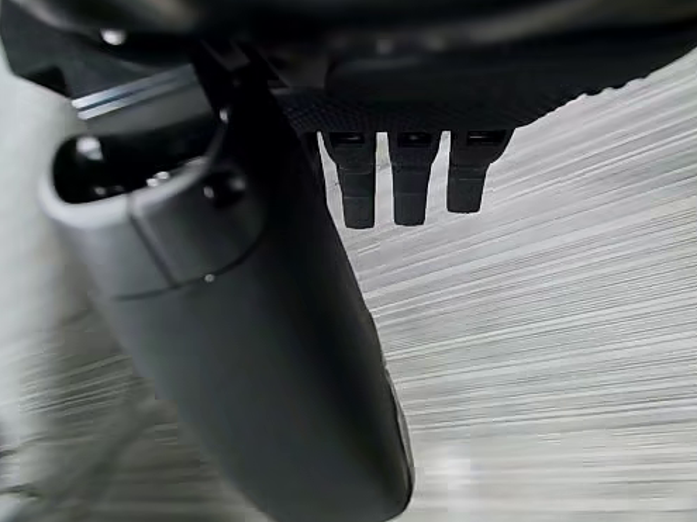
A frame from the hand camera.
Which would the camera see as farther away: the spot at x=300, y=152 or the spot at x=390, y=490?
the spot at x=390, y=490
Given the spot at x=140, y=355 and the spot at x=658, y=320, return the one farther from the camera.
the spot at x=658, y=320
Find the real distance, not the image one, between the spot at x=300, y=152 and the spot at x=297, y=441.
approximately 4.5 cm
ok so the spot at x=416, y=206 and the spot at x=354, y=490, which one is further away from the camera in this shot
the spot at x=416, y=206
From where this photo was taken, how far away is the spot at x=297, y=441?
approximately 7.0 cm
